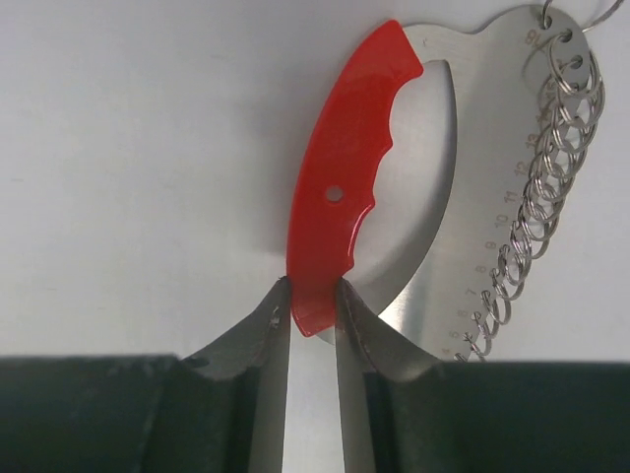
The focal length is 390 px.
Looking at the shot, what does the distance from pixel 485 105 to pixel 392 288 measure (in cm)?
8.1

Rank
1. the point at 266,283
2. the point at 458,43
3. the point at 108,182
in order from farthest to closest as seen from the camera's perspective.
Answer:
the point at 266,283, the point at 108,182, the point at 458,43

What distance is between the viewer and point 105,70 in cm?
13.4

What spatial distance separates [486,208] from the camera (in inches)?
6.02

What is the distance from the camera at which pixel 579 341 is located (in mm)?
187

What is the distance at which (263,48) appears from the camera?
131 mm

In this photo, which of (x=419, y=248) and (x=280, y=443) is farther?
(x=419, y=248)

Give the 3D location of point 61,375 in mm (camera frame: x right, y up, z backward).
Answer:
(-22, -11, -32)

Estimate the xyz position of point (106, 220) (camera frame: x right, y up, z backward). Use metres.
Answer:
(-0.087, 0.009, -0.159)

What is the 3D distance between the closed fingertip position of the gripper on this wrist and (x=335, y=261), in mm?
13

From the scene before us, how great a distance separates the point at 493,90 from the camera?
0.137m

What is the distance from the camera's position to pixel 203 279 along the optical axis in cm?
17.2

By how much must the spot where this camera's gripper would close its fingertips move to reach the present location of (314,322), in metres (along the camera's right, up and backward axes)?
(0.001, -0.016, -0.011)

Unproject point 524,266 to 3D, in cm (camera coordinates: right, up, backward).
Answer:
(8.7, -1.0, -15.9)

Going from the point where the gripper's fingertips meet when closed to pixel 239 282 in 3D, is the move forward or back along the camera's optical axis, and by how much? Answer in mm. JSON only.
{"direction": "forward", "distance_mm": 23}

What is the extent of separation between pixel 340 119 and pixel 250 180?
43 millimetres

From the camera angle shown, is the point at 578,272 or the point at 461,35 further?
the point at 578,272

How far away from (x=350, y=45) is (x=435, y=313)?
0.114 metres

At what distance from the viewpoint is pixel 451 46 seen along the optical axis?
0.131 meters

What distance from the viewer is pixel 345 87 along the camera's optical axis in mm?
130

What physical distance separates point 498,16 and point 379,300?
114 mm

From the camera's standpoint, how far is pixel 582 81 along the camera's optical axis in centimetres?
12.9

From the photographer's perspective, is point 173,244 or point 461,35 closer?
point 461,35

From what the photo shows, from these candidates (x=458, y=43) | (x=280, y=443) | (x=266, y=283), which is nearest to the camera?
(x=280, y=443)

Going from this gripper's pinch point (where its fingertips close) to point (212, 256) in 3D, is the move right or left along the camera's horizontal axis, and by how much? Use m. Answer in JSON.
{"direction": "left", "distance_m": 0.044}

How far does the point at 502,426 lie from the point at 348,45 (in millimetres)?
130

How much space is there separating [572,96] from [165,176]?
0.496 feet
